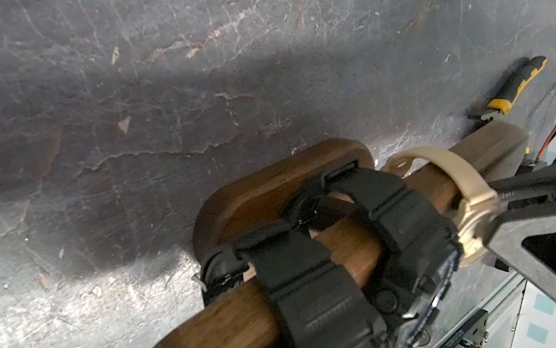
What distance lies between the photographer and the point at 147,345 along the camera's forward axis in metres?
0.17

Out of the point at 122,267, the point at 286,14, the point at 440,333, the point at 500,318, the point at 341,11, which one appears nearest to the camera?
the point at 122,267

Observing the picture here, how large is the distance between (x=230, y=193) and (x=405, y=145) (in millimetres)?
176

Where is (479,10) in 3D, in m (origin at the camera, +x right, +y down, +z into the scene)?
(0.175, -0.131, 0.344)

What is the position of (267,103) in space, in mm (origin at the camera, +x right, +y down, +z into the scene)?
(-6, -34, 197)

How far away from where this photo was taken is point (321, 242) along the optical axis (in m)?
0.13

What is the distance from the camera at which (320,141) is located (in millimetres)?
230

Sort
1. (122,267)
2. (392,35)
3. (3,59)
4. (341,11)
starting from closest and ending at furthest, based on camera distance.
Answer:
(3,59) < (122,267) < (341,11) < (392,35)

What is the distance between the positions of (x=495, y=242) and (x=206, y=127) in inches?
5.69

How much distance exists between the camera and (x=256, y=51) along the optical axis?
0.19 meters

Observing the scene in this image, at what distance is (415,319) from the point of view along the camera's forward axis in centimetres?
12.4

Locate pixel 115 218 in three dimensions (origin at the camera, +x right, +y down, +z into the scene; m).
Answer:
(-0.069, 0.018, 0.151)

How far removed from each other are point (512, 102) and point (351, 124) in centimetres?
24.4

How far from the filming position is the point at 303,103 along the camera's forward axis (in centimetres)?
21.5

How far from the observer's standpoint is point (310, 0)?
20.8 centimetres

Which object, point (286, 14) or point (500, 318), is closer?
point (286, 14)

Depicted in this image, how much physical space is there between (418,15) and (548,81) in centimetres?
35.3

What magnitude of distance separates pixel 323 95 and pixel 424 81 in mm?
120

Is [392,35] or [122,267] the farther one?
[392,35]

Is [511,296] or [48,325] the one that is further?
[511,296]

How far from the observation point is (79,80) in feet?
0.45

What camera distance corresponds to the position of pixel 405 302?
0.406 feet

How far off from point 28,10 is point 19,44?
0.01 meters
